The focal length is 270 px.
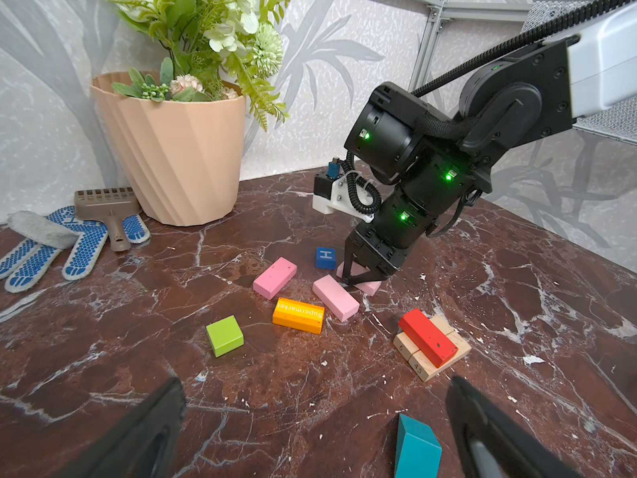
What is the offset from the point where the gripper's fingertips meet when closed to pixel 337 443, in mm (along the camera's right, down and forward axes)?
(18, 117, 141)

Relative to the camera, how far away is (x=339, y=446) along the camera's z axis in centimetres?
23.3

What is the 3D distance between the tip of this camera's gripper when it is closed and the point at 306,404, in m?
0.188

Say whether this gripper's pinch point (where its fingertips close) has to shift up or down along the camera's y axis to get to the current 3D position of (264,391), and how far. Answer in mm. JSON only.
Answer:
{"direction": "down", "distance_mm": 88}

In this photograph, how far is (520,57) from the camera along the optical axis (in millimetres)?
197

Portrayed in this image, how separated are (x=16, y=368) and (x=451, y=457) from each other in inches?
15.83

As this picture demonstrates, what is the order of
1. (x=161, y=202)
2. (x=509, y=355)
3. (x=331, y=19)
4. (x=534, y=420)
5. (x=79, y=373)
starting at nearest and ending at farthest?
(x=79, y=373)
(x=534, y=420)
(x=509, y=355)
(x=161, y=202)
(x=331, y=19)

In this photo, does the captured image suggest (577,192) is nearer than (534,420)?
No

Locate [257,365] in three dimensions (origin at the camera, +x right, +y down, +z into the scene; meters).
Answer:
(-0.064, 0.122, 0.278)

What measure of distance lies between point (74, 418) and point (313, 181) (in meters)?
0.535

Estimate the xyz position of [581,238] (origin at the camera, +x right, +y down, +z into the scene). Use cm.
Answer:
(61.4, -0.2, 63.1)

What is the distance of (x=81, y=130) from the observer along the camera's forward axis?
422 millimetres

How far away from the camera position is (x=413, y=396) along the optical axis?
27.7cm

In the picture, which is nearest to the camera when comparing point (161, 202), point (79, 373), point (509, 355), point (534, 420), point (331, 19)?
point (79, 373)

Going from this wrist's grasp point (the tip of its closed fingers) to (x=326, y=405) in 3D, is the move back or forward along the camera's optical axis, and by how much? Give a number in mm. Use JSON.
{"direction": "forward", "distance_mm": 164}

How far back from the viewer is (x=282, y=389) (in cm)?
26.3

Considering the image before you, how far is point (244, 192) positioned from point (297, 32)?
1.085ft

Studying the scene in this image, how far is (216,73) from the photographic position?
1.259 ft

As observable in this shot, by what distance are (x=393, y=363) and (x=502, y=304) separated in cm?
21.8

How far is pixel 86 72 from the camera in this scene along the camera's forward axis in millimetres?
394

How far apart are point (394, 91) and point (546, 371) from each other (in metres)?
0.349

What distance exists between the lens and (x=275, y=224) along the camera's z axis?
0.479 meters

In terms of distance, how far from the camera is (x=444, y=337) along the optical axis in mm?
303

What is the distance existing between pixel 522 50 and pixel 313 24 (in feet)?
1.592

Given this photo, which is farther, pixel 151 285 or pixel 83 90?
pixel 83 90

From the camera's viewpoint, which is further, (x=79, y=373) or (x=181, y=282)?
(x=181, y=282)

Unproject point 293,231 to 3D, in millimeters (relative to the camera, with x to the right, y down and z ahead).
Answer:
(-45, -12, 472)
